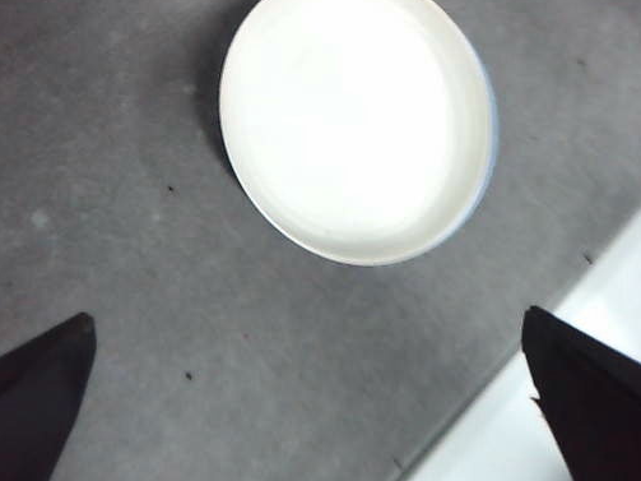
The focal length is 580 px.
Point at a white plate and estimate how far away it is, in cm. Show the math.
Position in the image: (357, 106)
Opposite edges: (252, 11), (462, 221)
Apparent span = √((462 − 252)² + (221 − 11)²) = 297 px
True span ≈ 20.4 cm
Distance = focal length × true span / apparent span = 580 × 20.4 / 297 = 39.8 cm
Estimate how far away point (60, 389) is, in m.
0.107
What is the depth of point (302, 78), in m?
0.402
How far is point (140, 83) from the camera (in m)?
0.385
